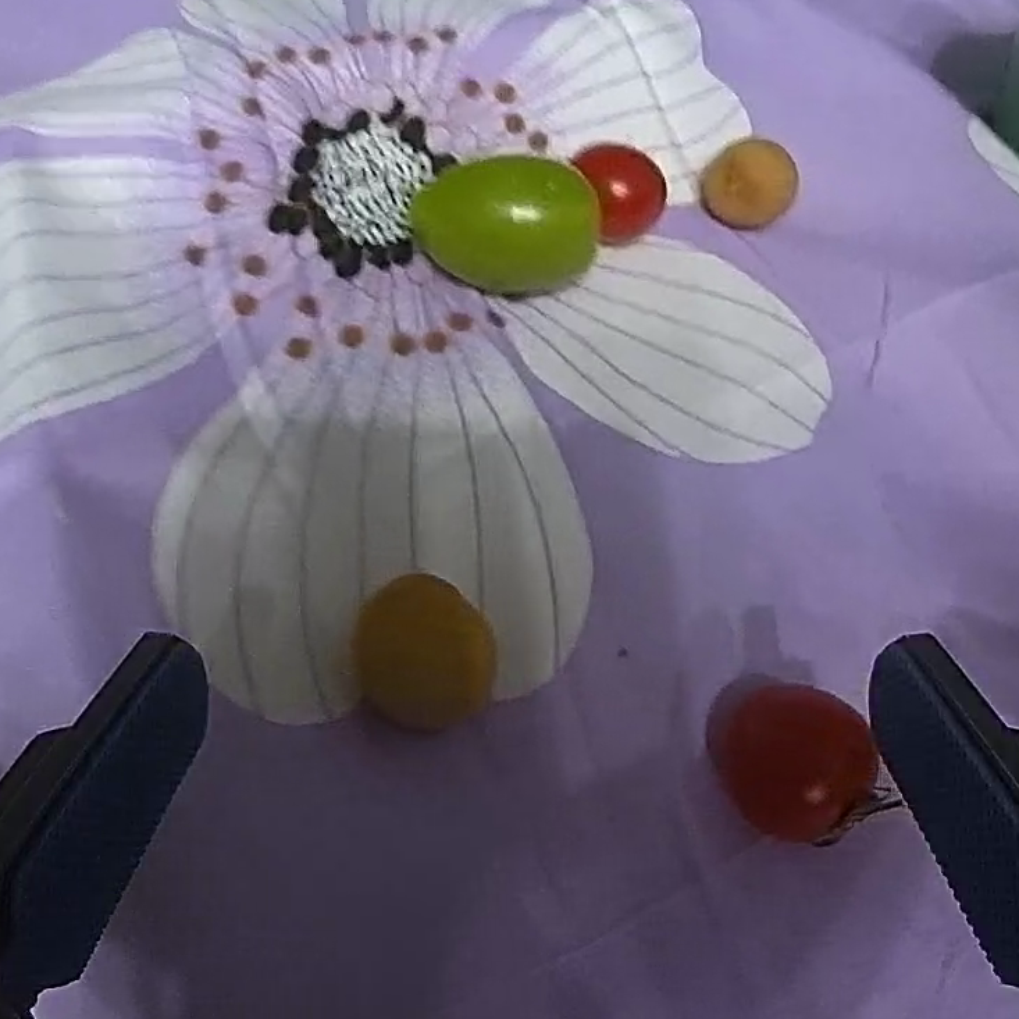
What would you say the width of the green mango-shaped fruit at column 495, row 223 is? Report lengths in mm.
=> 45 millimetres
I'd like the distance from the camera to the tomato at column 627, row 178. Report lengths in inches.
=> Somewhere near 8.6 inches.
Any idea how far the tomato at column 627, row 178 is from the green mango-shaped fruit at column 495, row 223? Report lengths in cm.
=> Roughly 4.4 centimetres in a straight line.
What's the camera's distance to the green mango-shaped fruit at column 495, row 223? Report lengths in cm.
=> It's roughly 19.5 centimetres from the lens.
